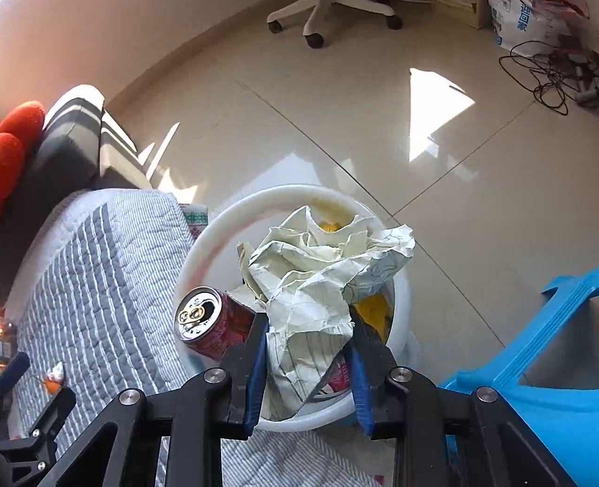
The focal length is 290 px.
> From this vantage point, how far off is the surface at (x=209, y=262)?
25.2 cm
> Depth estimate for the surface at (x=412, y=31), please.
79.1 cm
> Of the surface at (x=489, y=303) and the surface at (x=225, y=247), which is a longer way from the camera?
the surface at (x=489, y=303)
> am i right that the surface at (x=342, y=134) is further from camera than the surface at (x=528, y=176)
yes
